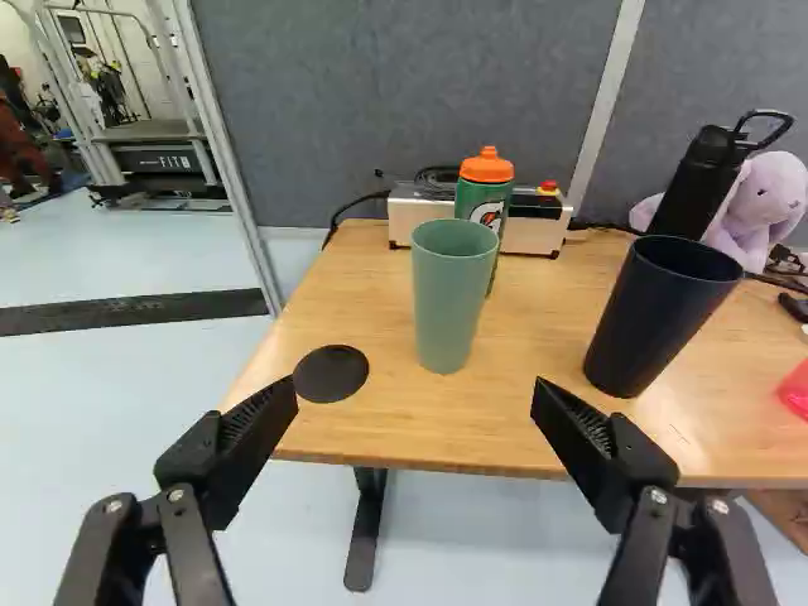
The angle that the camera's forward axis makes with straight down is 53 deg.
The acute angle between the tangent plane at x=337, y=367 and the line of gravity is 89 deg.
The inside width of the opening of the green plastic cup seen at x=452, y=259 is 88 mm.
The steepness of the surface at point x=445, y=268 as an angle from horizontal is 86 deg.
